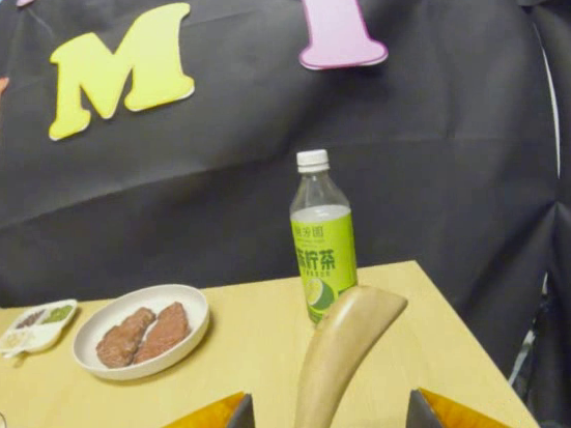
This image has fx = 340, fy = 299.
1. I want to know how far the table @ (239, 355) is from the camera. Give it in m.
~0.325 m
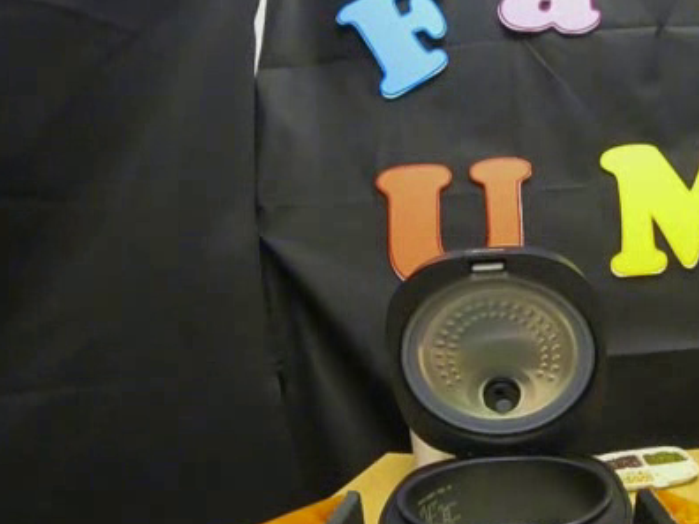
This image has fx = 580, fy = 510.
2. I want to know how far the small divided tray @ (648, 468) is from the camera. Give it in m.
~0.693 m
